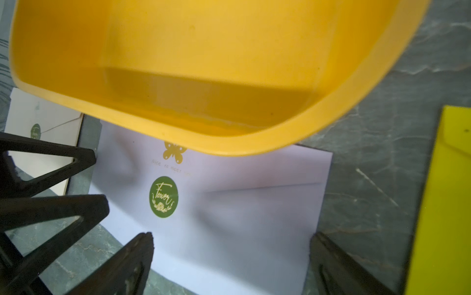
Q: How far should I advance the hand so its fingertips are level with the gold butterfly sticker? (Unit: cm) No need to be exact. Answer in JSON.
A: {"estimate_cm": 6}
Q: To aim the TCP right at the gold butterfly sticker, is that up or down in the image? Answer in JSON.
A: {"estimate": "up"}
Q: You're trying to reach the gold butterfly sticker. Move left or right? Answer in JSON.
A: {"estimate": "left"}
